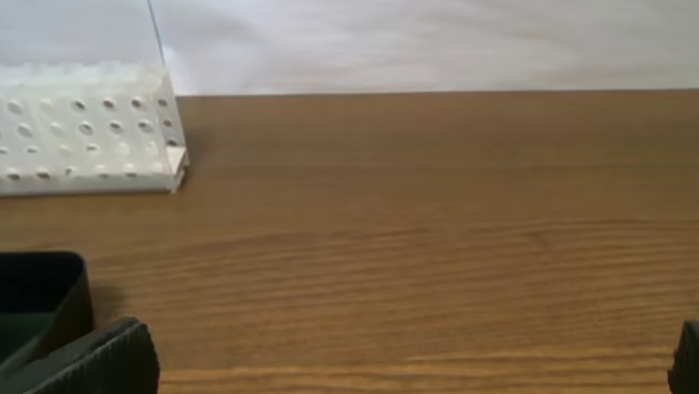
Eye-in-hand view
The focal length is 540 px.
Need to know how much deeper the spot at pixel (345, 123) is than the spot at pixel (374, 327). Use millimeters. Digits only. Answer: 231
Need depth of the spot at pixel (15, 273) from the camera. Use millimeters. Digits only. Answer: 335
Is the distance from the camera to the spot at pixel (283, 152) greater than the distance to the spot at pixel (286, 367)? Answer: Yep
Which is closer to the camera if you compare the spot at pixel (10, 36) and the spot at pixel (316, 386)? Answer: spot at pixel (316, 386)
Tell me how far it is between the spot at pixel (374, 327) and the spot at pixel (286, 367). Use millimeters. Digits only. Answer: 56
